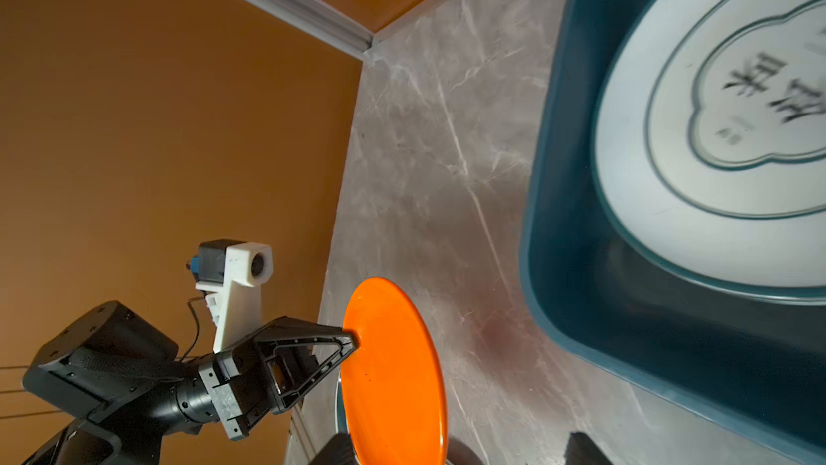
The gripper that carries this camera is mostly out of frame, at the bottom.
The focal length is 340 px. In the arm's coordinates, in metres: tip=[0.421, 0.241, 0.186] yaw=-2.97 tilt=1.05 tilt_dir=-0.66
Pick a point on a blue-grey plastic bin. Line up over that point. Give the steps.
Blue-grey plastic bin: pixel (825, 383)
Where the gripper would land: (669, 389)
Error right in the picture ~ 0.067 m
Error up in the picture ~ 0.010 m
Picture right, in the arm's axes = (cos(yaw), sin(yaw)) = (cos(-2.97), sin(-2.97)) = (-0.985, -0.171)
Picture up, in the arm's axes = (-sin(yaw), cos(yaw)) = (0.171, -0.985)
Move = error right * picture right + error up * picture up = 0.067 * (-0.985, -0.171) + 0.010 * (0.171, -0.985) = (-0.064, -0.021) m
New position = tip + move = (0.421, 0.241) + (-0.064, -0.021) = (0.357, 0.220) m
Distance to move = sqrt((-0.064)**2 + (-0.021)**2) = 0.067 m
Lined up already (within 0.02 m)? 0.067 >= 0.02, so no
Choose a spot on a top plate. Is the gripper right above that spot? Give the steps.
Top plate: pixel (773, 117)
Where the gripper would land: (669, 389)
Error right in the picture ~ 0.070 m
Error up in the picture ~ 0.123 m
Picture right, in the arm's axes = (cos(yaw), sin(yaw)) = (cos(-2.97), sin(-2.97)) = (-0.985, -0.171)
Picture up, in the arm's axes = (-sin(yaw), cos(yaw)) = (0.171, -0.985)
Move = error right * picture right + error up * picture up = 0.070 * (-0.985, -0.171) + 0.123 * (0.171, -0.985) = (-0.048, -0.133) m
New position = tip + move = (0.421, 0.241) + (-0.048, -0.133) = (0.373, 0.108) m
Distance to move = sqrt((-0.048)**2 + (-0.133)**2) = 0.141 m
Lined up (within 0.02 m)? 0.141 >= 0.02, so no
